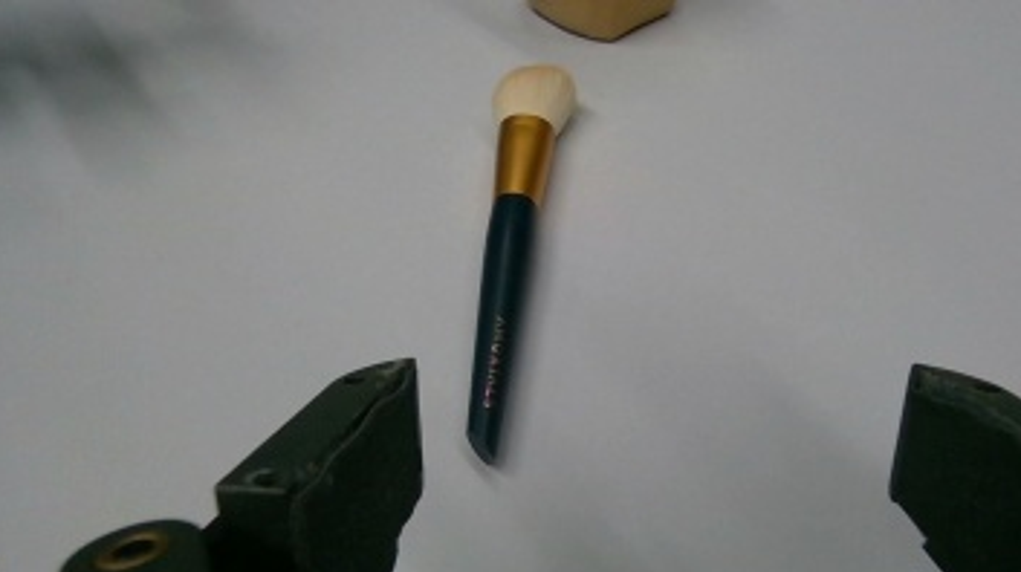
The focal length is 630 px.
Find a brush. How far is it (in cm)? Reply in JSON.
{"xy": [533, 93], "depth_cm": 25.1}
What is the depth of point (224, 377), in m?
0.205
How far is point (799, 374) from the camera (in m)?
0.189
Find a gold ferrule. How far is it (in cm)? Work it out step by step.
Pixel: (524, 131)
Edge pixels: (499, 154), (550, 162)
Apparent size = √((550 − 499)² + (162 − 154)²) = 52 px
Real size ≈ 2.0 cm
Depth = focal length × real size / apparent size = 630 × 2.0 / 52 = 24.2 cm
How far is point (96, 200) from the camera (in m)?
0.265
